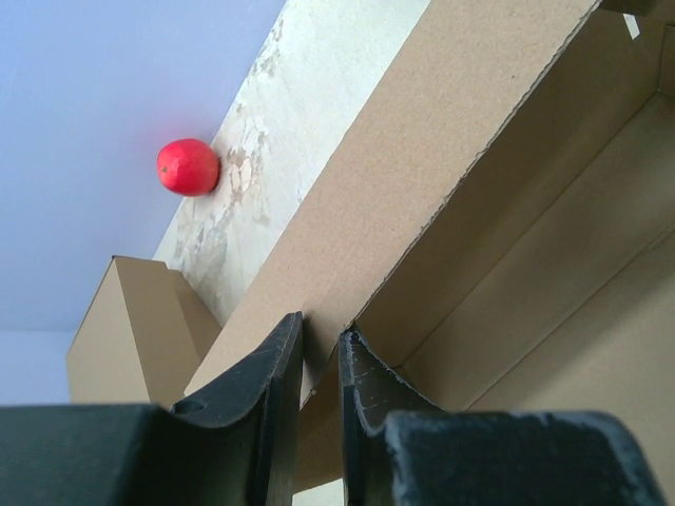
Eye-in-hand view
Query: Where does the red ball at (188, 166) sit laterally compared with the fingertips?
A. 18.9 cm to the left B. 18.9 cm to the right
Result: A
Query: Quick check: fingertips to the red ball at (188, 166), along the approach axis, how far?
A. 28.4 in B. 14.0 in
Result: B
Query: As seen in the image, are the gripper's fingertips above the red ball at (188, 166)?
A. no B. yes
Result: A
